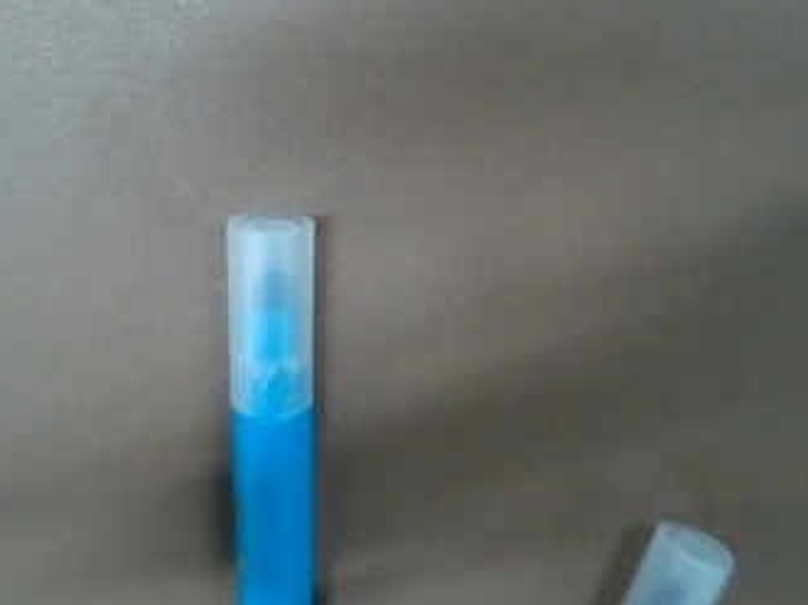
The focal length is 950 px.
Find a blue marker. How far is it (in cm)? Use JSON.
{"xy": [266, 252], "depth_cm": 16.8}
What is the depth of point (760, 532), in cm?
19.0
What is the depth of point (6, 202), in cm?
17.5
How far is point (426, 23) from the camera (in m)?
0.164
